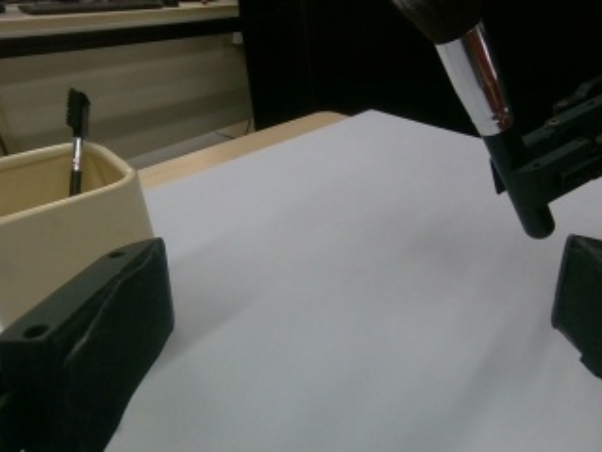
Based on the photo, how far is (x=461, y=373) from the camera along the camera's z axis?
23.6 cm

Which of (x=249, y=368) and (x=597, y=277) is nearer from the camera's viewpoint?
(x=597, y=277)

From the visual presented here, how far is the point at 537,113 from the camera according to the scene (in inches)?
37.91

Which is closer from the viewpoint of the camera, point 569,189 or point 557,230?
point 569,189

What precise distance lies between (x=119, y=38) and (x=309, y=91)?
0.69 metres

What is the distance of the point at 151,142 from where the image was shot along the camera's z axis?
5.350 feet

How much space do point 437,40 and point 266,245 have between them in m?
0.22

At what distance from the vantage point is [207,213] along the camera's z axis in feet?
1.30

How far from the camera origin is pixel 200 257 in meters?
0.34

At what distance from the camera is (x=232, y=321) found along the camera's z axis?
277 millimetres

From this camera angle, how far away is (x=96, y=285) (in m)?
0.07

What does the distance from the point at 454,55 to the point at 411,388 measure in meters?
0.17

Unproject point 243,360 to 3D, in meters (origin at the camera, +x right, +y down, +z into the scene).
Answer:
(-0.034, 0.081, 0.249)

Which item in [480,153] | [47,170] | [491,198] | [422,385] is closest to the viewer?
[422,385]

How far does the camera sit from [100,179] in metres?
0.26

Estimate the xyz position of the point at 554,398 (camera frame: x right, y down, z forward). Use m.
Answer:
(0.142, 0.096, 0.220)

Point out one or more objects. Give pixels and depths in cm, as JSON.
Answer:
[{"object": "cup", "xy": [40, 226], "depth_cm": 18.9}, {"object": "held brush", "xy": [486, 89], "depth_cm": 17.7}]
